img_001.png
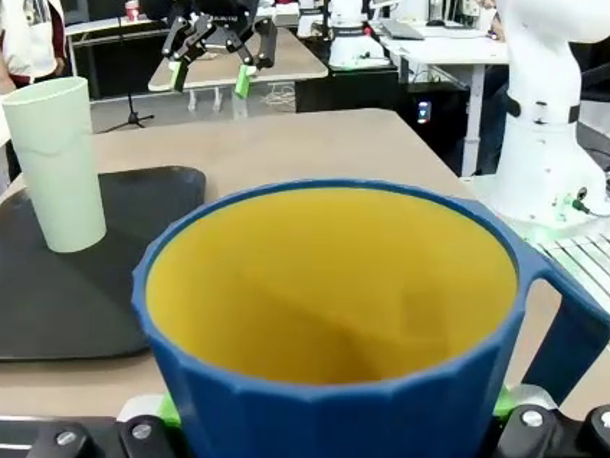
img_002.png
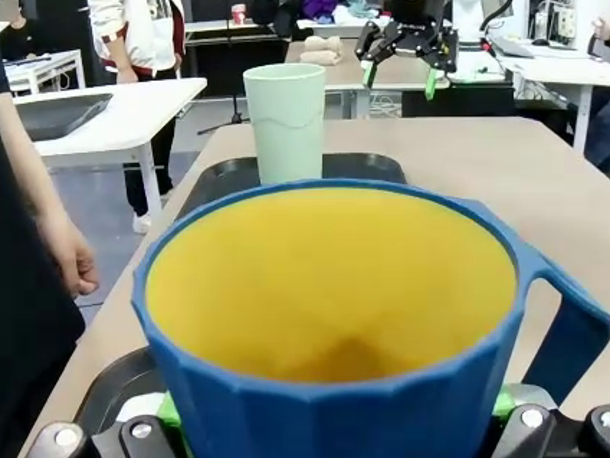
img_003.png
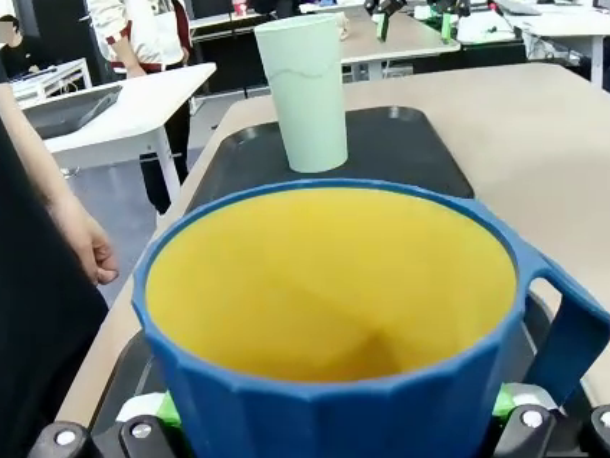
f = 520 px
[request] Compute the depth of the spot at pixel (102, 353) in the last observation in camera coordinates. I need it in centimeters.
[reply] It's 34 cm away.
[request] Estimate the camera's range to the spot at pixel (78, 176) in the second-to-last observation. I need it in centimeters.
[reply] Estimated at 316 cm.
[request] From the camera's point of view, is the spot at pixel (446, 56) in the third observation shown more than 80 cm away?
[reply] Yes
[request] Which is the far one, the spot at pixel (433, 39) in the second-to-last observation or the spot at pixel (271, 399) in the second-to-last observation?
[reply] It would be the spot at pixel (433, 39) in the second-to-last observation.
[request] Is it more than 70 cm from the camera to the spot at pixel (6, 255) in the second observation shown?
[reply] No
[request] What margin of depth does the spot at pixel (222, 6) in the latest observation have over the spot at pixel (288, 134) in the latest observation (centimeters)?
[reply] 380 cm farther.
